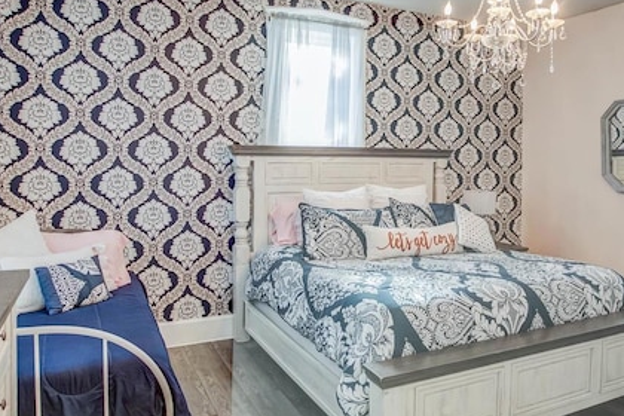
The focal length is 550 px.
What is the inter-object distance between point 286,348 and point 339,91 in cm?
222

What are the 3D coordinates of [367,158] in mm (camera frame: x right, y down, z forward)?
(454, -396, 4421)

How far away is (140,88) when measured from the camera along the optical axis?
3.93 meters

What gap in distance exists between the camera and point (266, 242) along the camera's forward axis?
4049mm

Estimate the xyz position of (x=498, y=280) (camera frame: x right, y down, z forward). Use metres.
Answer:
(0.94, 0.36, 2.68)

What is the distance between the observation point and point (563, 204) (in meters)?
4.83

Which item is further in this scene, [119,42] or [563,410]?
[119,42]

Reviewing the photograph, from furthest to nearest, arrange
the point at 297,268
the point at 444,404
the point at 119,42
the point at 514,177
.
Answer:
the point at 514,177
the point at 119,42
the point at 297,268
the point at 444,404

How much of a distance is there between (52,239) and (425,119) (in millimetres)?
3121

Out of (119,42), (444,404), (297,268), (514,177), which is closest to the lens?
(444,404)

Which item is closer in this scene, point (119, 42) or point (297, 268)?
point (297, 268)

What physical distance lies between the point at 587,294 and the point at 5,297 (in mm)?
2542

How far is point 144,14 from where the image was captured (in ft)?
12.9

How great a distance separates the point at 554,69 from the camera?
4901 millimetres

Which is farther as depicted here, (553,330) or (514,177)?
(514,177)

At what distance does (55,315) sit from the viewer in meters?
2.66

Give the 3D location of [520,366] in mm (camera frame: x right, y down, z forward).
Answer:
(928, 704, 2339)

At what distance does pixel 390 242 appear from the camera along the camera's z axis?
3.43 m

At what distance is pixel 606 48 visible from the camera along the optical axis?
440cm

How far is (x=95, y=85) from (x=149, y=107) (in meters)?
0.36

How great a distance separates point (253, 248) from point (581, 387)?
2.37 m

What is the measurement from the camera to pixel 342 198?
3986 millimetres

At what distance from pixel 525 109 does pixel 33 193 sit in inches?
168
